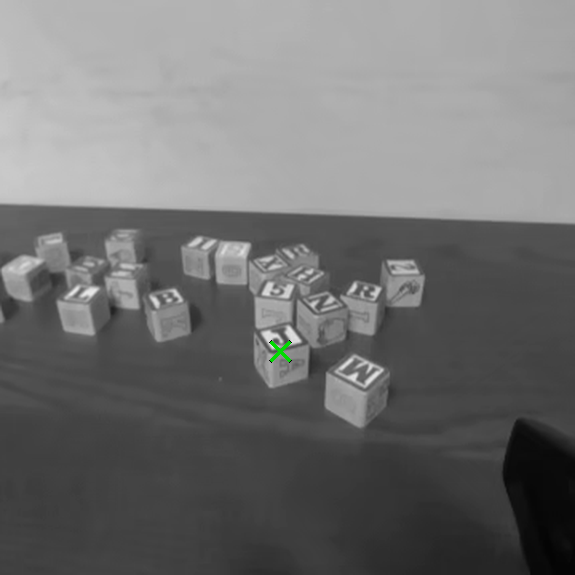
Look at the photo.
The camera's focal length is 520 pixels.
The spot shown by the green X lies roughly 25.4 centimeters from the fingertips.
